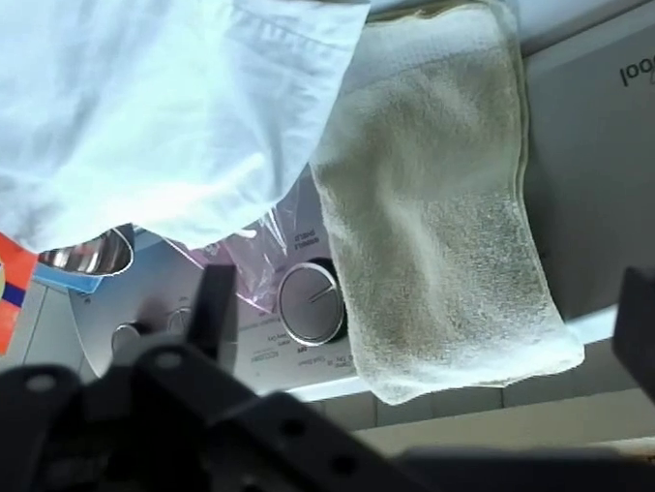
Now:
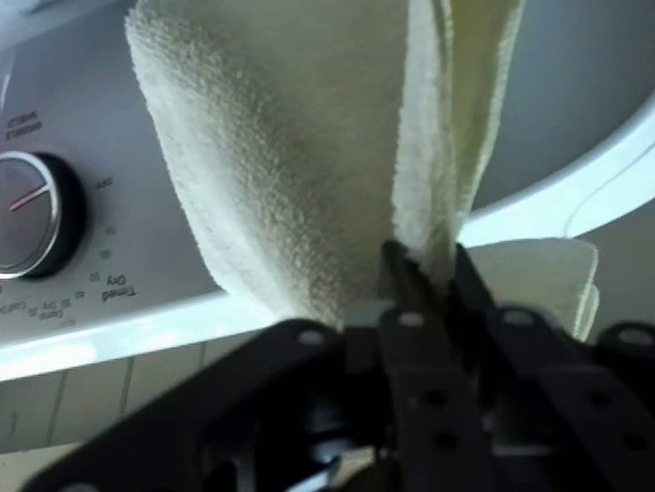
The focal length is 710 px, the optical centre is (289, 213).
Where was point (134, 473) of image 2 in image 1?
on the gripper
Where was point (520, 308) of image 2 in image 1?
on the gripper
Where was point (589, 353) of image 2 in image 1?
on the gripper
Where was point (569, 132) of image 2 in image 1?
out of view
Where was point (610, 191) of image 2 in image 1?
out of view
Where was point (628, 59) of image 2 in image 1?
out of view
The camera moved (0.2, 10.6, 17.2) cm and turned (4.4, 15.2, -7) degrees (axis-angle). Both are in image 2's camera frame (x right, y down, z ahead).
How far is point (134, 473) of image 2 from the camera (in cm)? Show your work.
In image 1: it moves with the camera, so can't triangulate
Estimated depth ~ 8.9 cm
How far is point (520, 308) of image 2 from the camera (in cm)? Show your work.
In image 1: it moves with the camera, so can't triangulate
Estimated depth ~ 13.0 cm
